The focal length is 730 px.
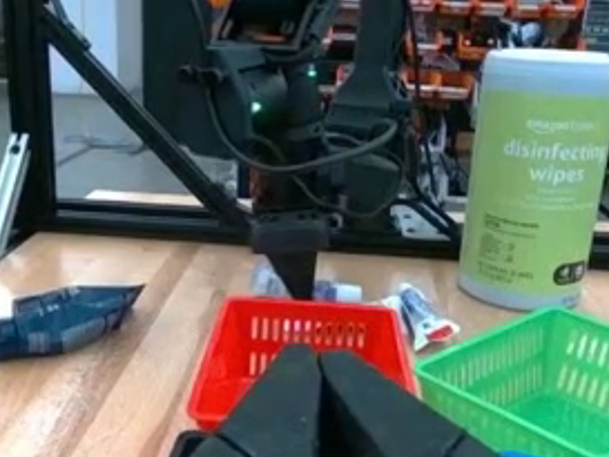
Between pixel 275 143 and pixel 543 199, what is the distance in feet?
0.756

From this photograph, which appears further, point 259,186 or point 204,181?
point 204,181

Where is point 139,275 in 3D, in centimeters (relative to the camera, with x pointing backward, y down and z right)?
(-68.4, 4.5, -16.0)

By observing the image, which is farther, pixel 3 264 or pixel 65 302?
pixel 3 264

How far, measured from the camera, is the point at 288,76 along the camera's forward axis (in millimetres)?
532

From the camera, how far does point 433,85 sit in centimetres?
235.4

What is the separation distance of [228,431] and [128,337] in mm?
501

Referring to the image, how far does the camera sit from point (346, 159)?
0.587 metres

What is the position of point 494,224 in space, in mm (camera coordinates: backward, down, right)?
(-635, -3, 159)

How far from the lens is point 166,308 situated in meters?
0.612

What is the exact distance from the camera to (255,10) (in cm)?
53.8

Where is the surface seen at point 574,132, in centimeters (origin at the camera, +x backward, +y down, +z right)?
(-60.0, -7.6, 21.3)

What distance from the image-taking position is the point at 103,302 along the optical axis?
1.810 feet

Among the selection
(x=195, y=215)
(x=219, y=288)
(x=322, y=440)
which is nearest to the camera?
(x=322, y=440)

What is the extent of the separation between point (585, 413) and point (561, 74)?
265mm

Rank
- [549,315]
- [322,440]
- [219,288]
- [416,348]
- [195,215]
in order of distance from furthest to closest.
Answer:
[195,215], [219,288], [416,348], [549,315], [322,440]

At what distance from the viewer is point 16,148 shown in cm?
75.5

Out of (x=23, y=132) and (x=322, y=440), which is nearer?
(x=322, y=440)

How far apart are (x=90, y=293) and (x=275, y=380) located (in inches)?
19.63

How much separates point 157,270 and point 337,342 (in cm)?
27.0

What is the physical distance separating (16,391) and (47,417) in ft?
0.137

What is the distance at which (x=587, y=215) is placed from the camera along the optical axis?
0.636 m

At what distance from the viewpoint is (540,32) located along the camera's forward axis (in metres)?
2.369
